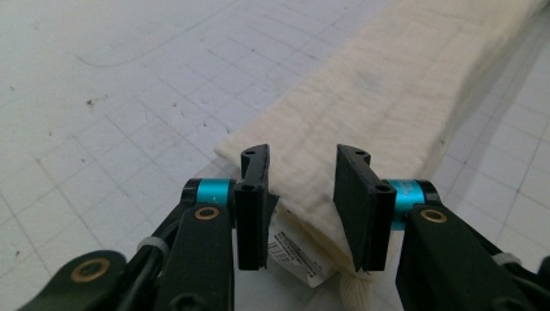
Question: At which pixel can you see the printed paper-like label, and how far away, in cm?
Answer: (295, 255), 10.8 centimetres

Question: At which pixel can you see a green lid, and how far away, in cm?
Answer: not in view

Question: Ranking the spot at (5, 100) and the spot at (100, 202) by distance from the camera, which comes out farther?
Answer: spot at (5, 100)

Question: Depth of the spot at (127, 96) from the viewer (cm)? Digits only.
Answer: 17.1

